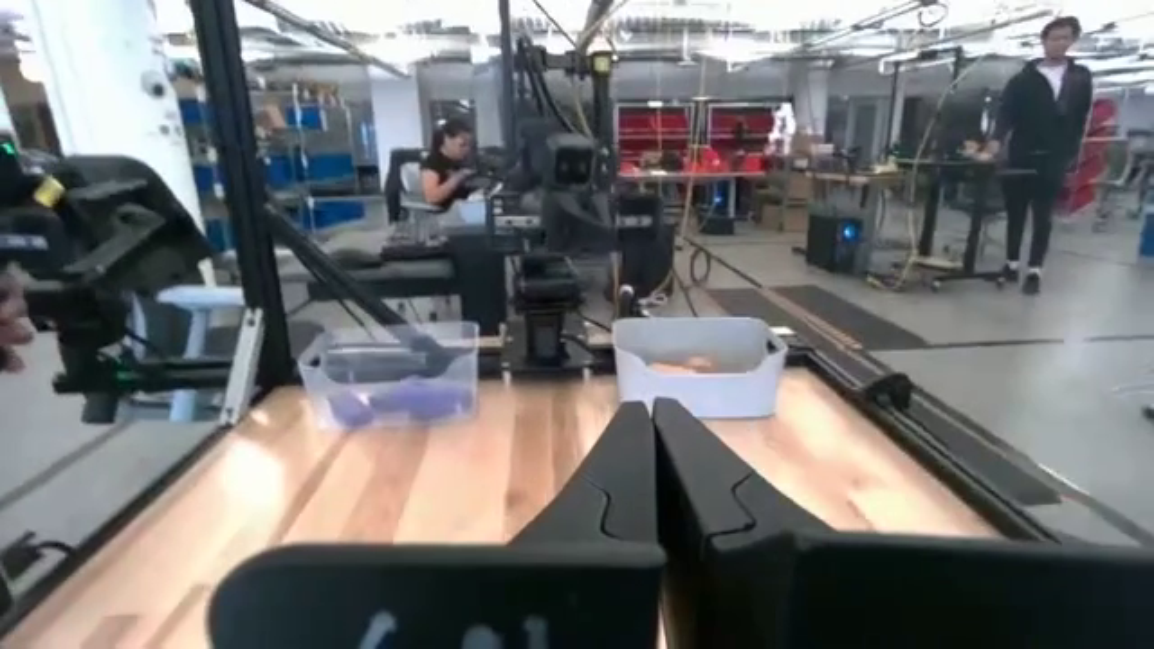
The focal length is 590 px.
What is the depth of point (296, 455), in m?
0.605
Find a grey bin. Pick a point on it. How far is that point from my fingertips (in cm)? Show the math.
Where the fingertips would meet: pixel (640, 427), depth ≈ 10.9 cm
Grey bin: pixel (702, 386), depth ≈ 66.2 cm
Ahead = object depth − fingertip depth = 66.2 − 10.9 = 55.3 cm
Right of the fingertips ≈ 12.4 cm
Down from the fingertips ≈ 4.8 cm
Straight-line distance = √(ahead² + right² + down²) = √(55.3² + 12.4² + 4.8²) = 56.9 cm
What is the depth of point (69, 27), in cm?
310.0
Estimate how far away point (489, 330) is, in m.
1.248
